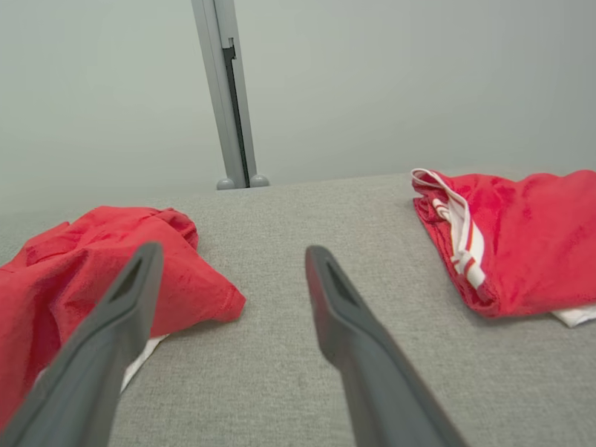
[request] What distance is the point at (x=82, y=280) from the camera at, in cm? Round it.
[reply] I'd say 18 cm.
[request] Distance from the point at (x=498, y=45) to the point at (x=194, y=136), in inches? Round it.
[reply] It's about 21 in.
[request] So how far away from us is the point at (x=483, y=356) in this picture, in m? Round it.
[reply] 0.23 m from the camera.
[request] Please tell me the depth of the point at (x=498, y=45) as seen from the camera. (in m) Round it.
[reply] The point at (x=498, y=45) sits about 0.63 m away.
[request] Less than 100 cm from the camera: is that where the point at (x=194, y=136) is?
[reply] yes
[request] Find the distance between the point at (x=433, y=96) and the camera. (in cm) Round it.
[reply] That's 67 cm.
